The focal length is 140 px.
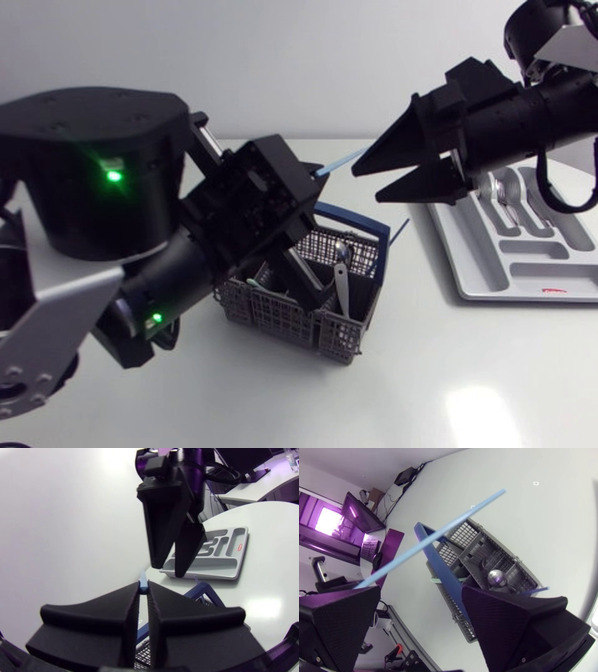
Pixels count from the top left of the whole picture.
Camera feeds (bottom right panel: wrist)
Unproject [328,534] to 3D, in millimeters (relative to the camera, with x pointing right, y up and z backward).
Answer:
(-3495, 743, -3023)

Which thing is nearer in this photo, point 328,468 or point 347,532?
point 328,468

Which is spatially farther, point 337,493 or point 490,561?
point 337,493

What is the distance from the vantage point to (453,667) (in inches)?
12.57

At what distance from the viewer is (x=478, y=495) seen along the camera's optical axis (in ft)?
1.489

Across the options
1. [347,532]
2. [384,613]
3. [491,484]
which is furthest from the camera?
[347,532]

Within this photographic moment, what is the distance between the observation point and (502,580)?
0.699 feet

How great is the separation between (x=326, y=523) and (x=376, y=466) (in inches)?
131.11

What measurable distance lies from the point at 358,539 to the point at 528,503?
4.850 metres

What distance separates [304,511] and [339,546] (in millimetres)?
1697

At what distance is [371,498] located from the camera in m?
1.876

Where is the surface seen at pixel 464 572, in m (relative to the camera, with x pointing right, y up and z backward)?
(0.039, -0.028, -0.327)

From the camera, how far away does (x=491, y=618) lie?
0.234 ft

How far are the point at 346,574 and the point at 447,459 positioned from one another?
9.439ft

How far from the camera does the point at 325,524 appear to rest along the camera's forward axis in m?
2.852

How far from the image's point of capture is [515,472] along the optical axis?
0.364 meters

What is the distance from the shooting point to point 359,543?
13.188ft

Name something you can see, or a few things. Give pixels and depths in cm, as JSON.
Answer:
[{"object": "cutlery basket", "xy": [491, 554], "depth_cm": 31.9}, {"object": "blue handle", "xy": [438, 557], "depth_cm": 17.6}, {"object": "spoon", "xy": [497, 577], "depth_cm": 21.3}]
